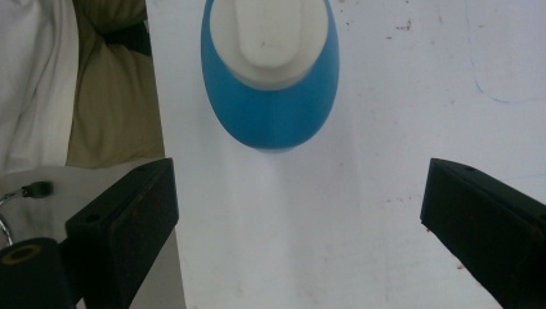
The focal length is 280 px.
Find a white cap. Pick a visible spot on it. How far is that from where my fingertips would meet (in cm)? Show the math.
Where the fingertips would meet: pixel (294, 170), depth ≈ 11.2 cm
White cap: pixel (268, 32), depth ≈ 6.6 cm
Ahead = object depth - fingertip depth = 6.6 - 11.2 = -4.6 cm
Right of the fingertips ≈ -1.0 cm
Down from the fingertips ≈ -3.5 cm
Total distance = √(ahead² + right² + down²) = √((-4.6)² + (-1.0)² + (-3.5)²) = 5.9 cm
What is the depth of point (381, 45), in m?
0.263
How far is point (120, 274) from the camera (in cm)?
6.4
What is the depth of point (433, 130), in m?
0.265
